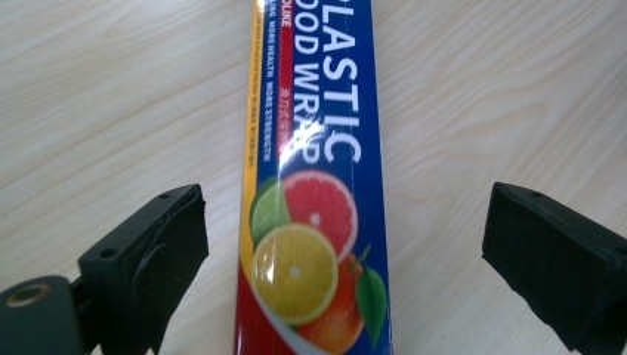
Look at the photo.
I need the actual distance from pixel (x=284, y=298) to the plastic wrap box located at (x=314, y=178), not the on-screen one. 44 mm.
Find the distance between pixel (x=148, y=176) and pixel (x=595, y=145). 261 mm.
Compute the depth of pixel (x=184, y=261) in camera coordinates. 83 mm.
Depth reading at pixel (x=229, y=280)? 151 mm.
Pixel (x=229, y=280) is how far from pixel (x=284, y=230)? 55 mm.
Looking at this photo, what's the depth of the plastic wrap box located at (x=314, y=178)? 121 mm.
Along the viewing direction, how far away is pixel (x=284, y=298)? 109 mm.
